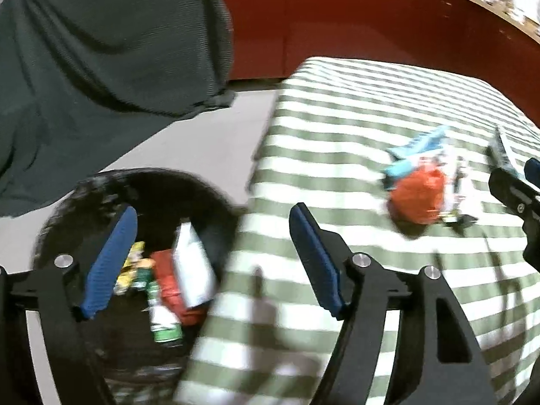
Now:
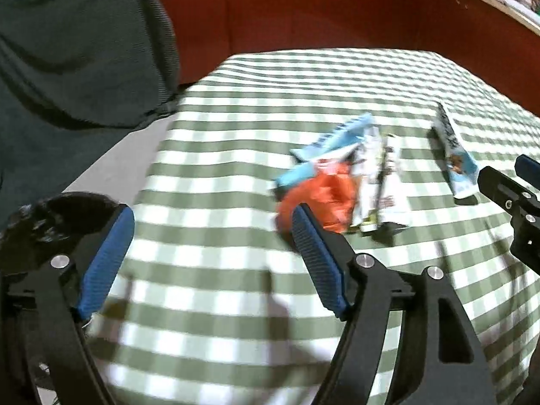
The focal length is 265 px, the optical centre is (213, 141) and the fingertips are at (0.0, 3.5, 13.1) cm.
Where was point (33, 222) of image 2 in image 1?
[104, 195]
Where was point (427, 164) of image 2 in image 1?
[485, 176]
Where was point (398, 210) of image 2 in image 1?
[470, 207]
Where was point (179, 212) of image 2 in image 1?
[302, 192]
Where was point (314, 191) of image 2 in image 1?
[425, 180]
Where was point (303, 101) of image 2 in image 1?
[388, 108]
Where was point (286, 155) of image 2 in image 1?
[385, 152]
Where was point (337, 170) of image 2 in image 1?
[434, 167]
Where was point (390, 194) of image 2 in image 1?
[463, 195]
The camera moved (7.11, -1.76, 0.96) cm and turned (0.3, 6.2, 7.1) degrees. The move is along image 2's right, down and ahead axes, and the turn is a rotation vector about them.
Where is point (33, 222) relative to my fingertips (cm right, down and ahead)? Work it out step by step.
Same point in image 1: (104, 195)
Lens distortion: too large to triangulate
Estimated depth ≈ 25.1 cm
Right of the camera ≈ -21.3 cm
Down from the camera ≈ 9.5 cm
From the fingertips = (right, down, depth) − fingertips = (-21.3, 9.5, 25.1) − (0.0, 3.5, 13.1) = (-21.3, 6.0, 12.0) cm
Between the fingers? no
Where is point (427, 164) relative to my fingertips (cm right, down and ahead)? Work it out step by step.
Same point in image 1: (485, 176)
Lens distortion: too large to triangulate
Estimated depth ≈ 18.3 cm
Right of the camera ≈ 19.6 cm
Down from the camera ≈ 2.1 cm
From the fingertips = (right, down, depth) − fingertips = (19.6, 2.1, 18.3) − (0.0, 3.5, 13.1) = (19.6, -1.4, 5.2) cm
Between the fingers? no
